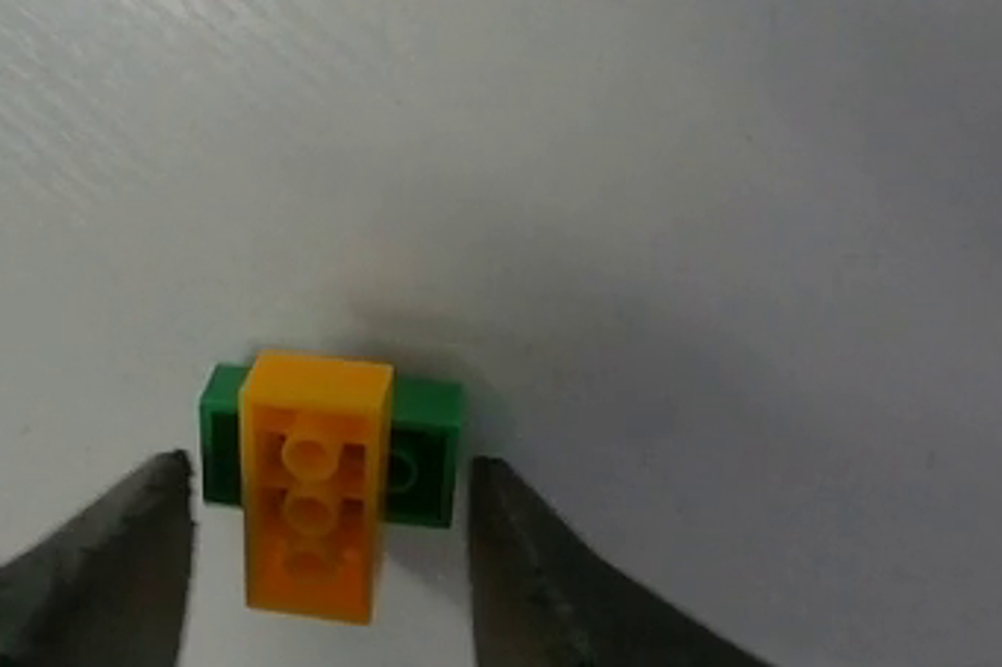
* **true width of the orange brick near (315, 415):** 1.7 cm
